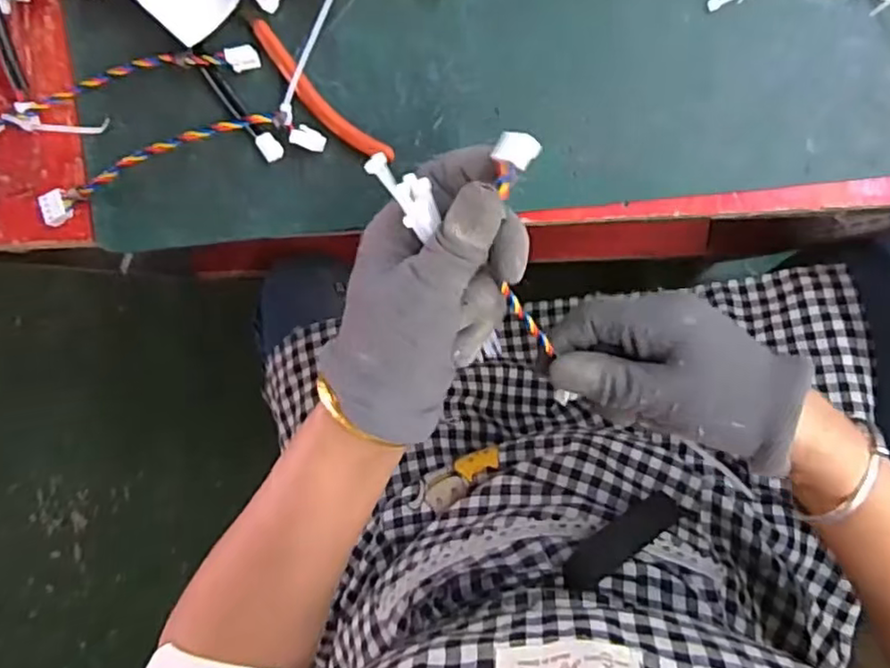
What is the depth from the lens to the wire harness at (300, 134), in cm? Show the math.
Edges: (36, 206), (313, 128)
Physical span across the view ≈ 16.0 cm
Span in pixels = √((313 - 36)² + (206 - 128)²) = 288 px
Focal length ≈ 650 px
Depth = focal length × physical span / span in pixels = 650 × 16.0 / 288 = 36.1 cm
